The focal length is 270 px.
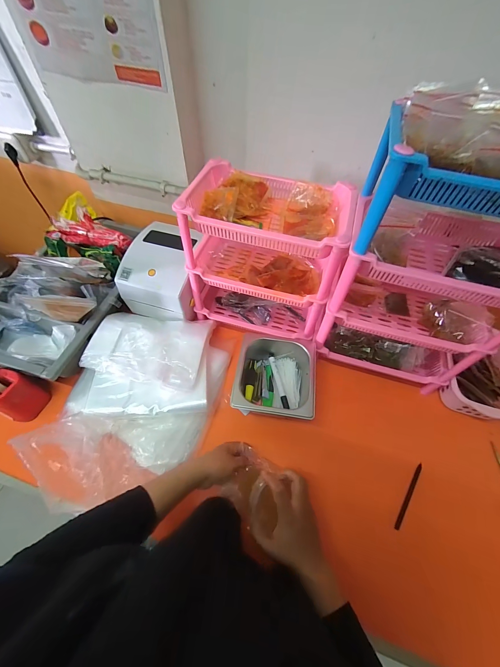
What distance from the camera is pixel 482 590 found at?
1.920 ft

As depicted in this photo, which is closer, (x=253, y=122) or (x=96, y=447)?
(x=96, y=447)

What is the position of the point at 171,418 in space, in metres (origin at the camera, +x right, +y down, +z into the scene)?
(-0.163, 0.178, 0.571)

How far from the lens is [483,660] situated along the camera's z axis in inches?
21.53

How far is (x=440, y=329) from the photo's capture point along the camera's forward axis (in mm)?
548

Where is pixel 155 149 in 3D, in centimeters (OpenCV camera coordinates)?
(-22.5, -43.9, 65.2)

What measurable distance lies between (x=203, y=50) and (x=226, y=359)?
64.7cm

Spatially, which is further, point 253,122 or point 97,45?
point 253,122

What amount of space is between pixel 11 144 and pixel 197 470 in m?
1.07

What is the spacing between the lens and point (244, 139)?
658 mm

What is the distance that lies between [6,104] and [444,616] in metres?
1.66

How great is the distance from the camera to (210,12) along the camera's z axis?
1.674 ft

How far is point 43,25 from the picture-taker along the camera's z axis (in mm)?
507

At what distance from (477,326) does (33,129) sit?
122.3 centimetres

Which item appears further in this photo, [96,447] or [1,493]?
[1,493]

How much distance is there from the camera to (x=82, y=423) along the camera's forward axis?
544mm

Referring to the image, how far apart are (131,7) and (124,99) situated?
0.497ft

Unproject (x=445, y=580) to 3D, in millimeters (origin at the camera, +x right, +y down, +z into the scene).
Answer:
(444, 560, 622)

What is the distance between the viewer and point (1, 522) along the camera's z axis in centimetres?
119.1

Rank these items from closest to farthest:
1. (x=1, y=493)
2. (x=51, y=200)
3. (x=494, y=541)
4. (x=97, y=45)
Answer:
1. (x=97, y=45)
2. (x=494, y=541)
3. (x=51, y=200)
4. (x=1, y=493)

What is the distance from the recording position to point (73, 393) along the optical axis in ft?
1.97

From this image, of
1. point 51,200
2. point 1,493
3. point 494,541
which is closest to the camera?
point 494,541

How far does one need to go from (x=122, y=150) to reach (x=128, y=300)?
0.37 m
